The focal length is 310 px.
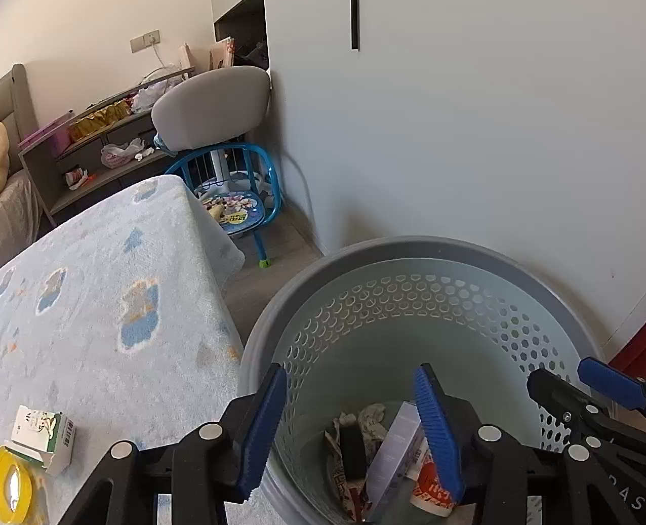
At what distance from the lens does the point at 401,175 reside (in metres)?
0.47

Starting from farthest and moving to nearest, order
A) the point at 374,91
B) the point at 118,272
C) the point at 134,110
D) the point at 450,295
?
the point at 134,110
the point at 374,91
the point at 118,272
the point at 450,295

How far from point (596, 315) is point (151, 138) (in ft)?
5.17

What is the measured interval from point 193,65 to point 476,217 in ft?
4.77

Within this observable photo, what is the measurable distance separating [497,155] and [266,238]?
874 millimetres

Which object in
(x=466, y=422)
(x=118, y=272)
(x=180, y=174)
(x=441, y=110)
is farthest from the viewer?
(x=180, y=174)

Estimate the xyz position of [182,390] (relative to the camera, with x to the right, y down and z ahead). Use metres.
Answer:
(-0.104, 0.089, 0.196)

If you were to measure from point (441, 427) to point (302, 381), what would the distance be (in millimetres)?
191

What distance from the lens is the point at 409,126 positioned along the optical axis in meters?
0.41

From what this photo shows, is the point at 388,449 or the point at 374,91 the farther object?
the point at 374,91

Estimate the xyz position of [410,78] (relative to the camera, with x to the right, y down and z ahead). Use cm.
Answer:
(11.3, -25.9, 36.6)

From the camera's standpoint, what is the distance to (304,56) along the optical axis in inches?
23.77

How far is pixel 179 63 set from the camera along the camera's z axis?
126.8 centimetres

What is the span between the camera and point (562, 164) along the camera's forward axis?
221 millimetres

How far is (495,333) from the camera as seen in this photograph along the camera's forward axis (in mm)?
270

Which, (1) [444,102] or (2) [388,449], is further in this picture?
(1) [444,102]

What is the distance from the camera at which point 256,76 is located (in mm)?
775

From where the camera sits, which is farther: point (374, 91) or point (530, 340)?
point (374, 91)

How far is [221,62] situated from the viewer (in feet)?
4.22

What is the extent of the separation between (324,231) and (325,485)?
69.4cm

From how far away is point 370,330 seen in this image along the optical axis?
1.002 ft

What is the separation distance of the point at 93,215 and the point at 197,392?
44.0 cm

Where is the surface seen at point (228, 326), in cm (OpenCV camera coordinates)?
(-7.9, 5.1, 24.7)
